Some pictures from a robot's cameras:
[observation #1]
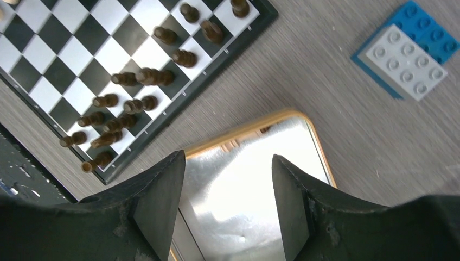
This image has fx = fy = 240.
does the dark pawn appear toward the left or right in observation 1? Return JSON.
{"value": "left"}

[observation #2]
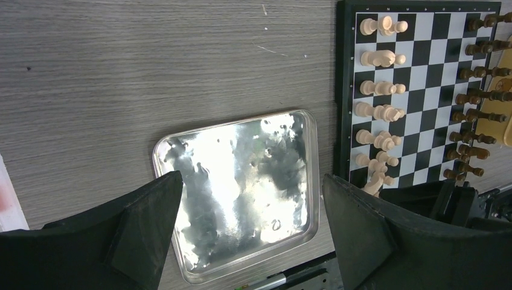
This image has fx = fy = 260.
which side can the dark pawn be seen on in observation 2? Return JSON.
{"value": "right"}

